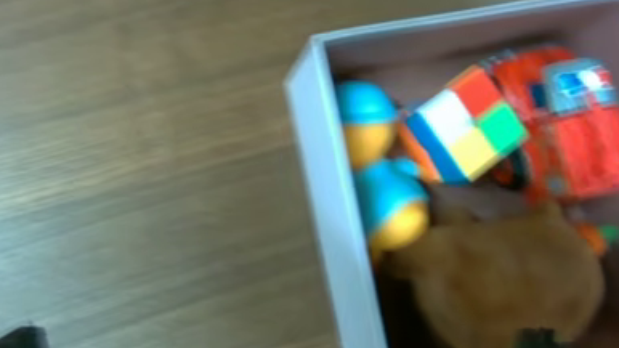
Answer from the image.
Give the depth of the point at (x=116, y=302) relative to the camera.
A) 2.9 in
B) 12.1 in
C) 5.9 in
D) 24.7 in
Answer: B)
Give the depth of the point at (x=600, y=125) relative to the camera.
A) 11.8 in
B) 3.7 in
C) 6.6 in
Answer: A)
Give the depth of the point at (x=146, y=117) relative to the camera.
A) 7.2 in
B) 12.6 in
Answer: B)
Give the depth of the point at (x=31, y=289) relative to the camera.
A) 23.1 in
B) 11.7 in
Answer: B)
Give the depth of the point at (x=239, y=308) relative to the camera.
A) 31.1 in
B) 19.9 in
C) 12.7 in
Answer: C)
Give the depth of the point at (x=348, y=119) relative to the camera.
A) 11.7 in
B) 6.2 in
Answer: A)
